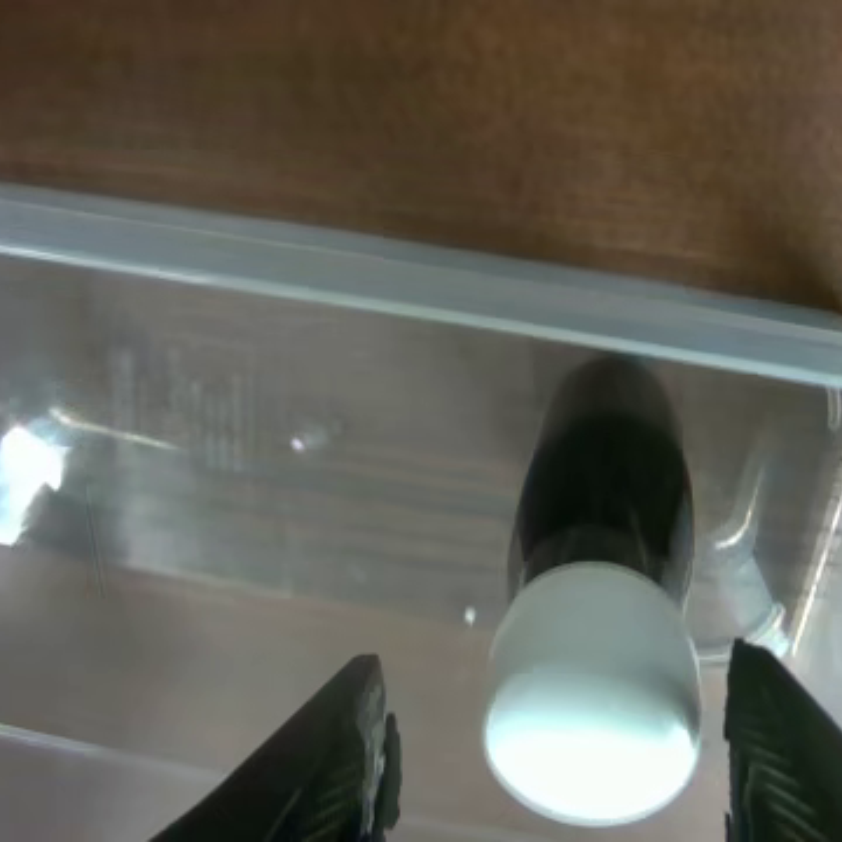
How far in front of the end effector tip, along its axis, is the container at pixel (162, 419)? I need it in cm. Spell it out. thirteen centimetres
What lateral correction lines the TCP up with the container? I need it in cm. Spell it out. left by eleven centimetres
